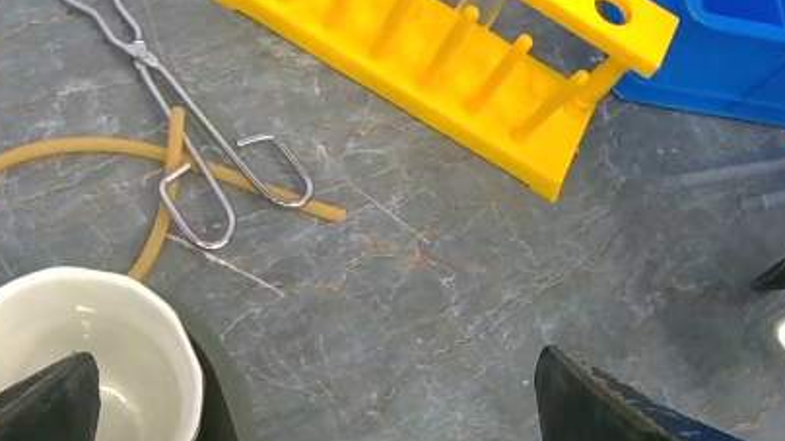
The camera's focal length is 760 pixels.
Operator: how far till the fingertips are even with the mug at (49, 315)
Robot: ~0.070 m.
Operator: Where does the yellow rack at (424, 53) sit, left or right, with respect to the gripper?
Robot: Right.
Operator: Lateral offset, tool tip to the mug at (49, 315)?
Robot: Left by 0.090 m.
Operator: Distance from the jaw tips to the yellow rack at (424, 53) along the approach axis?
Robot: ~0.308 m.
